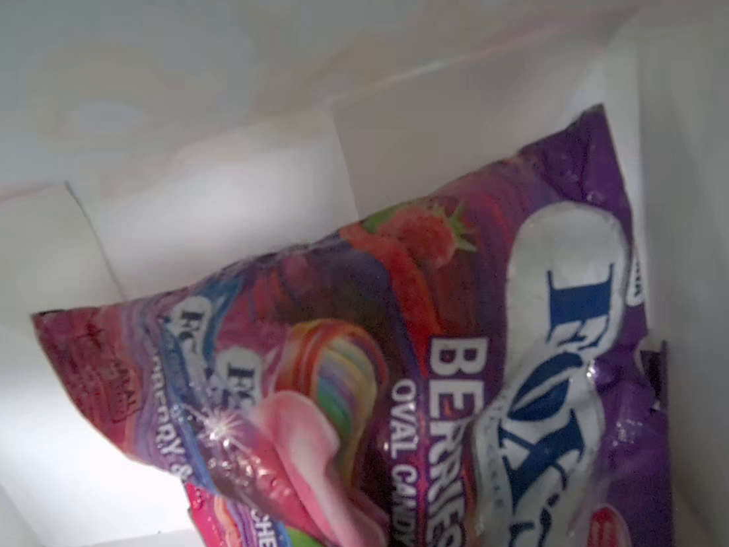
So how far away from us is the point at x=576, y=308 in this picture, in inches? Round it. 4
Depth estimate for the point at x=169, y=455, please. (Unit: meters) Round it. 0.10
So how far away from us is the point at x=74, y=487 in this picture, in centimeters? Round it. 17
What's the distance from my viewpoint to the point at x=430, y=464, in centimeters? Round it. 9
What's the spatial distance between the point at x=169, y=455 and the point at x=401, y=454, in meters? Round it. 0.05
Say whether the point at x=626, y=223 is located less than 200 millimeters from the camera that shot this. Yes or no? Yes.
